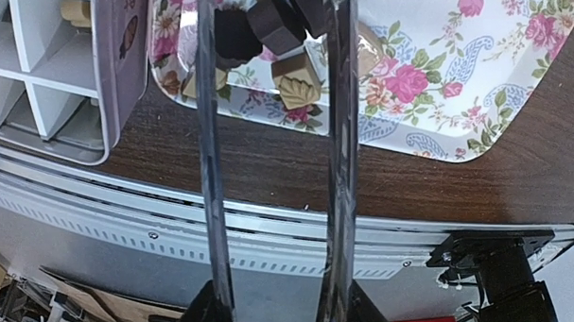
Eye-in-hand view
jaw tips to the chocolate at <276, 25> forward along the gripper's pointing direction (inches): 2.7
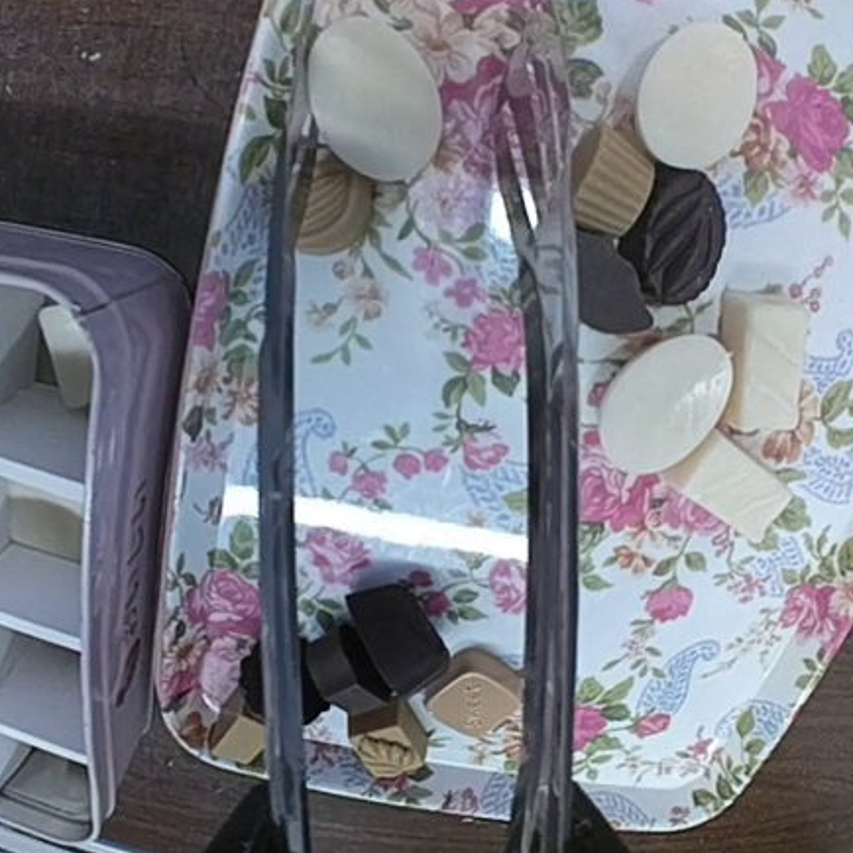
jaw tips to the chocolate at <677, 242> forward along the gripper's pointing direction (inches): 3.4
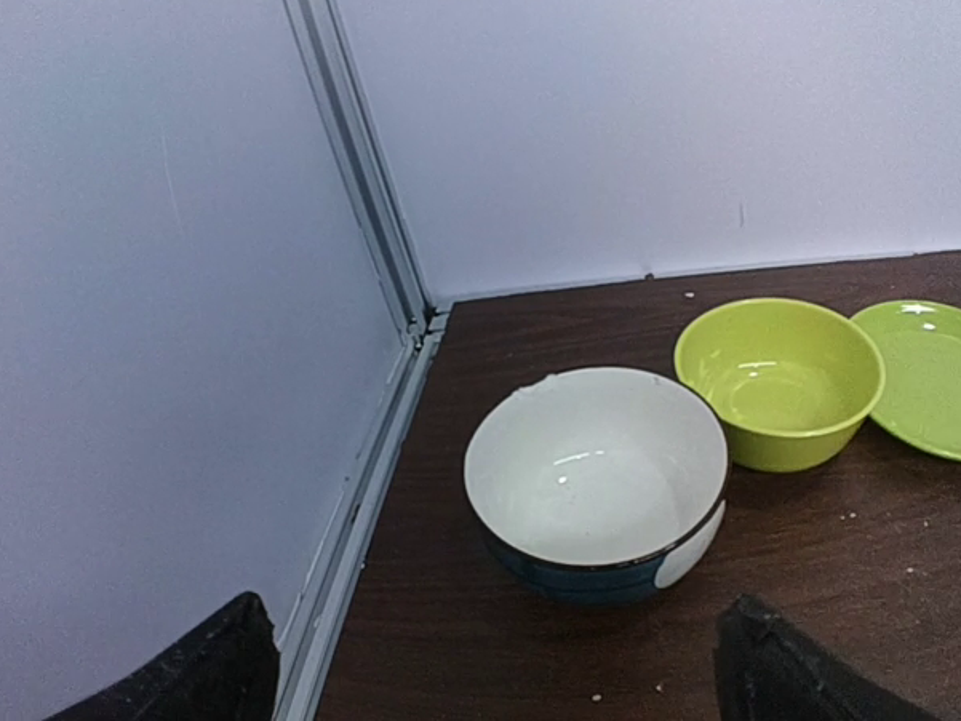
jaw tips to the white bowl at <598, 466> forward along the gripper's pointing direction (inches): 6.0
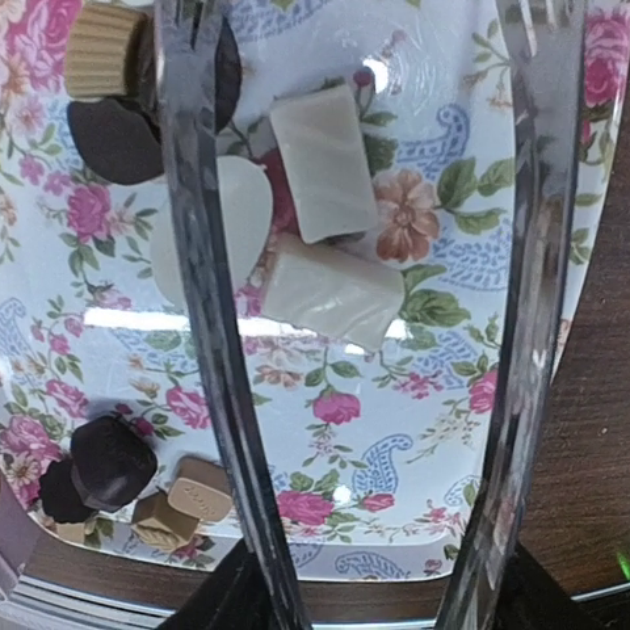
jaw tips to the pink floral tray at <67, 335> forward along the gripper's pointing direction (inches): 2.0
